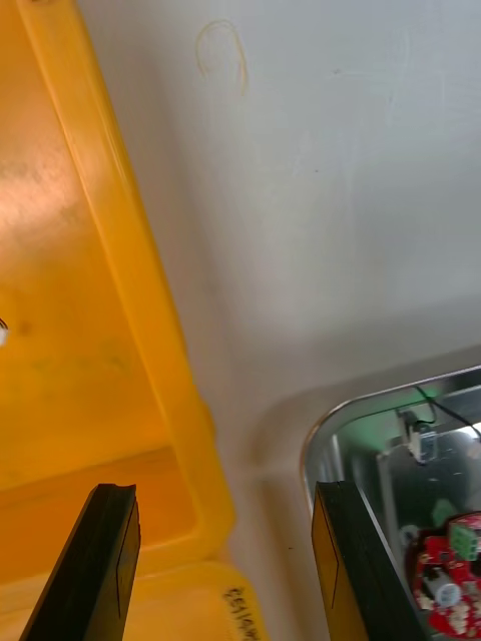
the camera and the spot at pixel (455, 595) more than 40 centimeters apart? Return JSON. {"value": false}
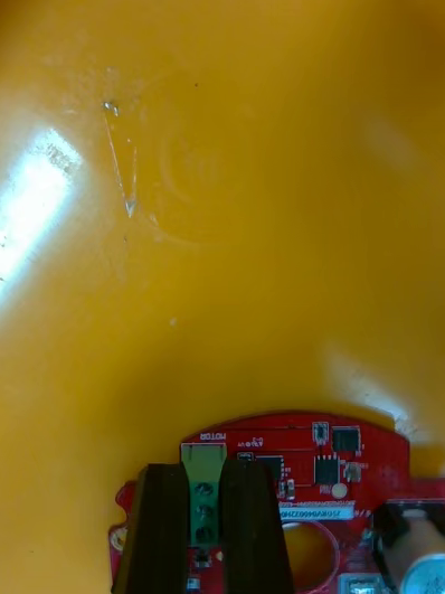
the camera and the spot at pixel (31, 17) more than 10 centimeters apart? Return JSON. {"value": false}
